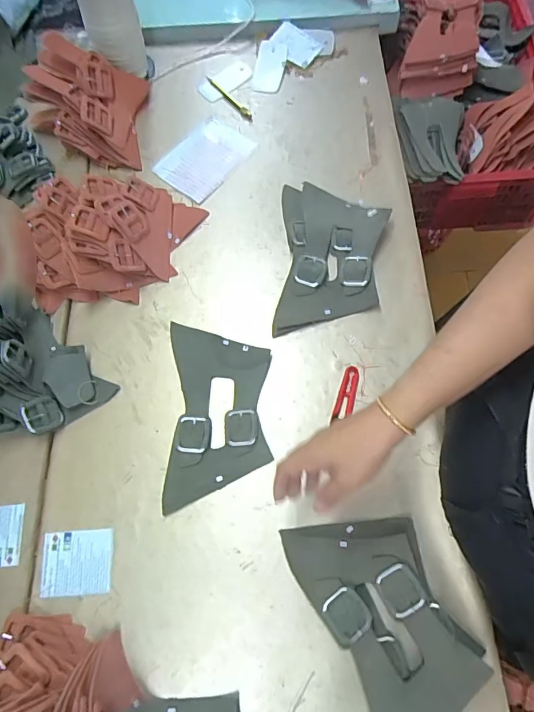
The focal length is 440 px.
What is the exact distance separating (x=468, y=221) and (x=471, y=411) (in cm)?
80.4

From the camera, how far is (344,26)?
2.658ft

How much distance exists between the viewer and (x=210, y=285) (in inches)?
25.85

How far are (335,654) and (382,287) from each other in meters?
0.460

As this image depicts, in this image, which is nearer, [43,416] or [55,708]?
[55,708]

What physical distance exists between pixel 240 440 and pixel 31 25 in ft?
2.996

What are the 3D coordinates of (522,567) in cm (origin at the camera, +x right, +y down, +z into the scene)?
(19.9, 16.4, 34.3)

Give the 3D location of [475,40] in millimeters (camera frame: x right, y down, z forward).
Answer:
(407, -616, 861)

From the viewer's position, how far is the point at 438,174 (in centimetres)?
87.2

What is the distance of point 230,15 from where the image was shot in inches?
32.11

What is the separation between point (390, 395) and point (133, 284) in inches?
17.12

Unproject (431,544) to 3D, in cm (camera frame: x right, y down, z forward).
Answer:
(19.3, 22.2, 51.7)

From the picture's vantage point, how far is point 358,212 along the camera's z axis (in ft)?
2.173

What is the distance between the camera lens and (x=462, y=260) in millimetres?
1447

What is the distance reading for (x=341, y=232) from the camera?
25.73 inches

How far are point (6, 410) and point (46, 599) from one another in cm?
23.1

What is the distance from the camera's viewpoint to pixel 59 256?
24.88 inches

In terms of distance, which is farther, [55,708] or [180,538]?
[180,538]

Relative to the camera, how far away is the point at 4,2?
78.8cm

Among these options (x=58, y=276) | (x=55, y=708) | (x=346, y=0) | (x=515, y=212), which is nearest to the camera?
(x=55, y=708)

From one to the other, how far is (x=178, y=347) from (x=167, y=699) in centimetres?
41.1

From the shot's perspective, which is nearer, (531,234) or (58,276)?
(531,234)

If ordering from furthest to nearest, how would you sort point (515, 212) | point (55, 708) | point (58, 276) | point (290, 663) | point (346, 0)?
1. point (515, 212)
2. point (346, 0)
3. point (58, 276)
4. point (290, 663)
5. point (55, 708)
